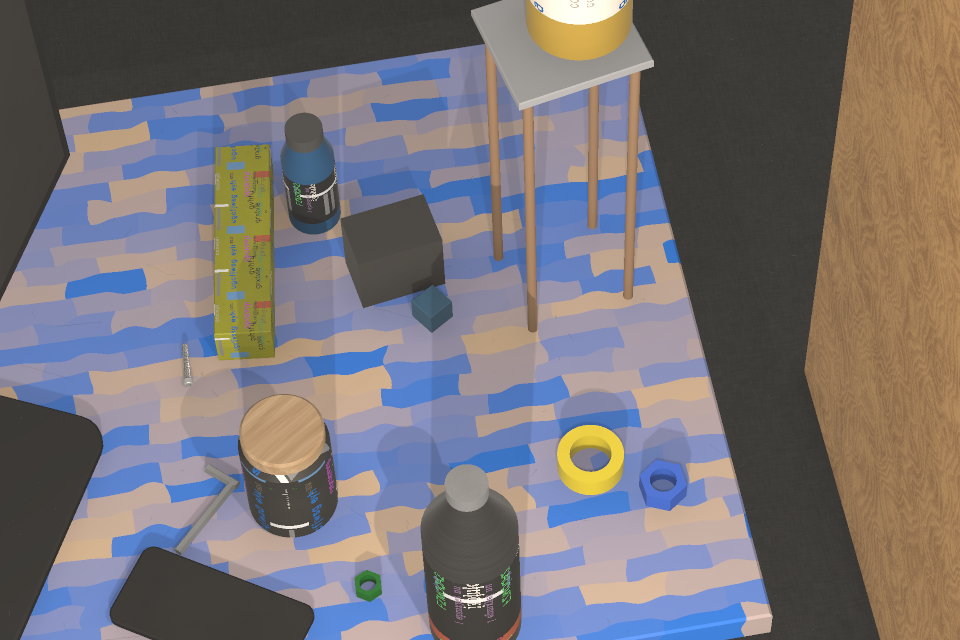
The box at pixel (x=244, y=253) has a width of 0.05 metres.
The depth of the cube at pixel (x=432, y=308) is 2.17 metres.
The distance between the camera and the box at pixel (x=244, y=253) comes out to 2.19 metres.
